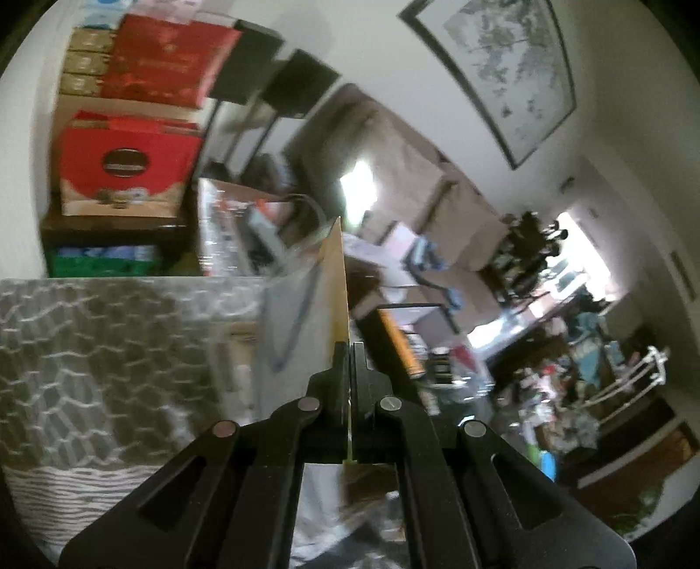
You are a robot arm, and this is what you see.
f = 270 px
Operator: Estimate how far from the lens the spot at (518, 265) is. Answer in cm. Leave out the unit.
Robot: 247.8
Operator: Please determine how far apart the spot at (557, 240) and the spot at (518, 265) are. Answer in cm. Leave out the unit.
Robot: 132.8
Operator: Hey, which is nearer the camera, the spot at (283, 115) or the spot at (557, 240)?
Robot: spot at (283, 115)
